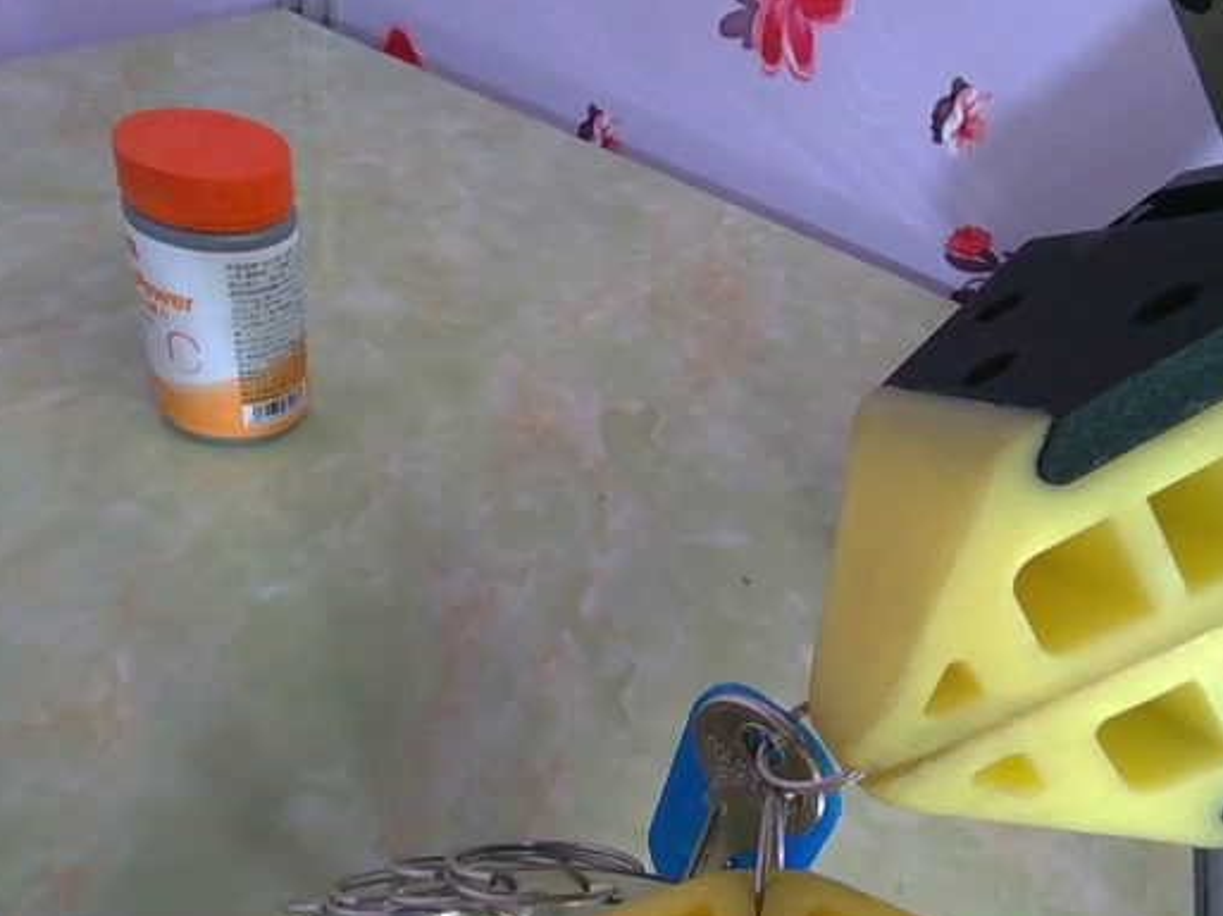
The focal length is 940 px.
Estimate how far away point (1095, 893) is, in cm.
32.4
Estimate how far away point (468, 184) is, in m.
0.57
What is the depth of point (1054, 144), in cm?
61.1
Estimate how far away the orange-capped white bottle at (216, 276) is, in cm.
32.1
